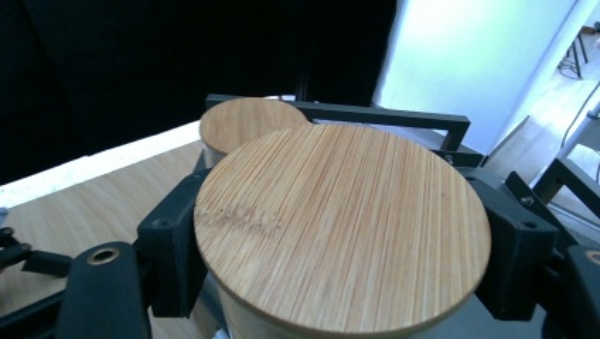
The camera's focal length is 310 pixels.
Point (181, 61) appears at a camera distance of 43.7 in.
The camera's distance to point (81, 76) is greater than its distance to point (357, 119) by 26.2 in.
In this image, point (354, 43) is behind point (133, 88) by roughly 11.8 in.
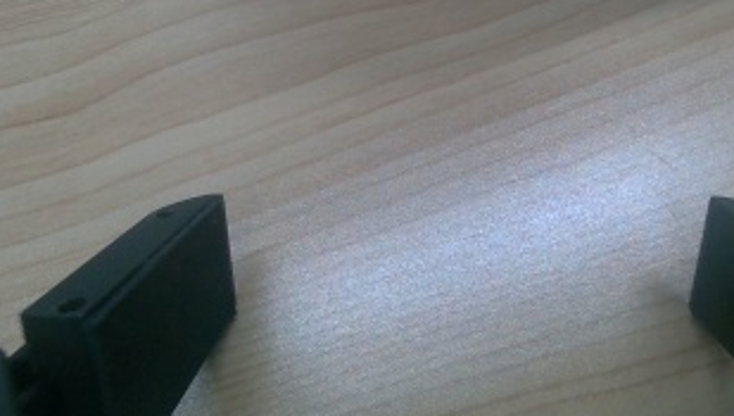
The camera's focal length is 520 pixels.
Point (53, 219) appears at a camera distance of 5.5 in.
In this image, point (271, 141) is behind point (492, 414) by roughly 1.5 in.
